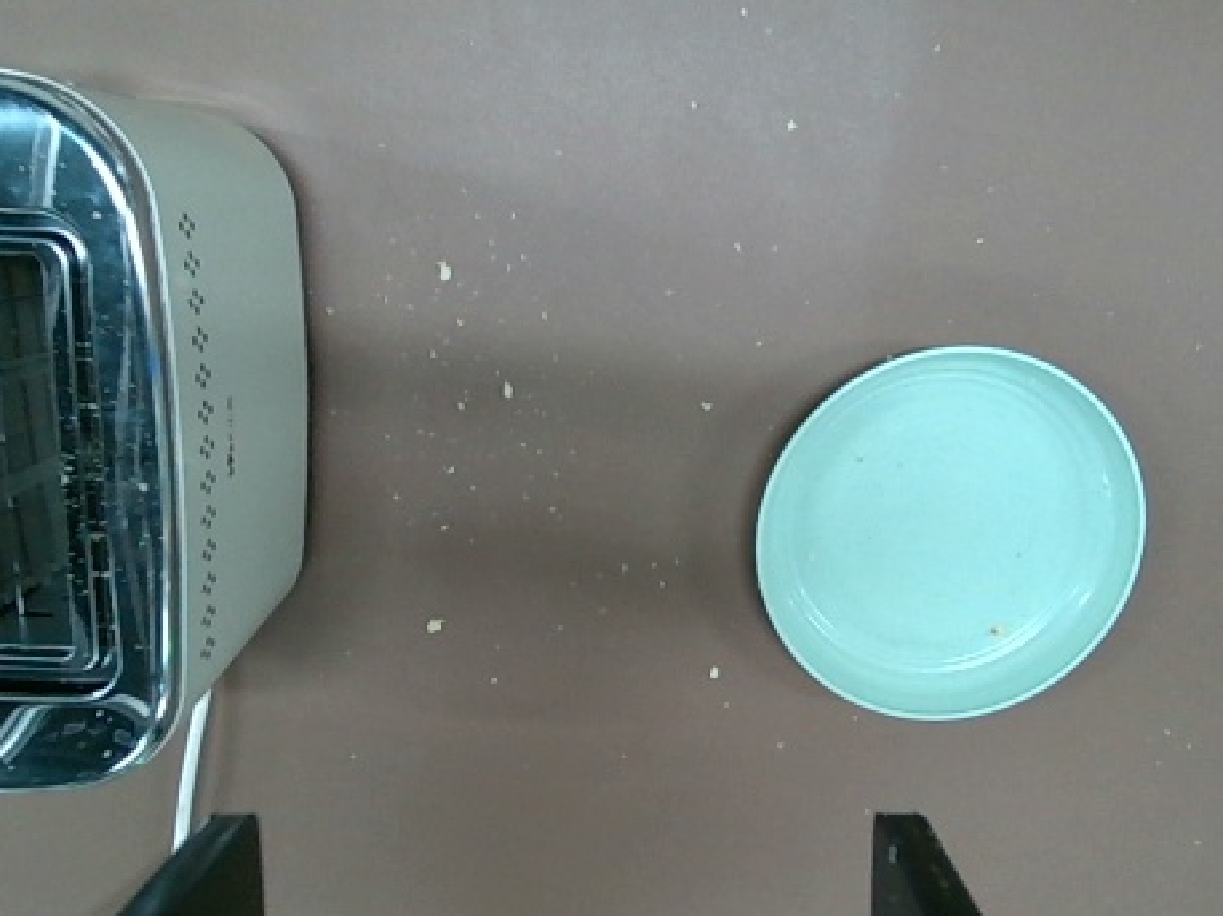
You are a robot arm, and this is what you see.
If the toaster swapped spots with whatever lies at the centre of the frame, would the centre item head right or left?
Left.

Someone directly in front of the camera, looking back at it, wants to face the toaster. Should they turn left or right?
Right.

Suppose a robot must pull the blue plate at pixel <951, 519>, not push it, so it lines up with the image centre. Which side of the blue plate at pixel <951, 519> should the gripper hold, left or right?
Left.

